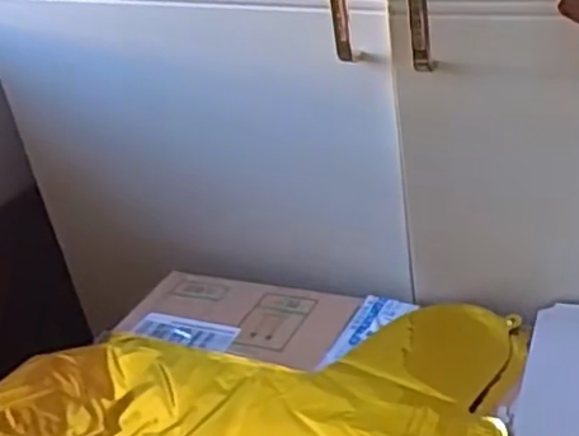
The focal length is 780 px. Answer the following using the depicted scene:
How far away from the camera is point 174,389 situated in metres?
0.653

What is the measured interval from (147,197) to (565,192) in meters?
0.605

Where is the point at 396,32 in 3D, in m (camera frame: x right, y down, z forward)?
(0.084, -0.145, 0.596)

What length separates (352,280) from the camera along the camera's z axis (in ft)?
3.836

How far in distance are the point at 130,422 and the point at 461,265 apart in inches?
11.91

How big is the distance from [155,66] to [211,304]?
39.0 centimetres

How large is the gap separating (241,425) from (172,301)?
202 millimetres

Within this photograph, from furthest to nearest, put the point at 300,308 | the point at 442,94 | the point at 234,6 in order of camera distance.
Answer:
the point at 234,6, the point at 300,308, the point at 442,94

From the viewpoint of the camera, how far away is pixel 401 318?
0.692m

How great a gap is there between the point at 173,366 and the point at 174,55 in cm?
48.2

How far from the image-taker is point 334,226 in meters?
1.122

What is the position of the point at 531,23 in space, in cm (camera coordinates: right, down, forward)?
(19.9, -16.0, 61.2)

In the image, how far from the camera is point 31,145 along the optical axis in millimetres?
978

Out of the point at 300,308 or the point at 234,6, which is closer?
the point at 300,308

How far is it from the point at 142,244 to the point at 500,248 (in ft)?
1.902

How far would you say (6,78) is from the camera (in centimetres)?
92.7

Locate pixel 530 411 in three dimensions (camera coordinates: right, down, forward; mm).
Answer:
(177, 142, 556)

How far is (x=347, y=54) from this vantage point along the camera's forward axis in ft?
2.038

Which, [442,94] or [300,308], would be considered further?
[300,308]

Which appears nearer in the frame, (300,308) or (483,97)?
(483,97)

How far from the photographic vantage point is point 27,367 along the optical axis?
2.366ft

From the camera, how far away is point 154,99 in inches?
40.91

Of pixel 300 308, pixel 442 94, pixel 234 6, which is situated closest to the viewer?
pixel 442 94
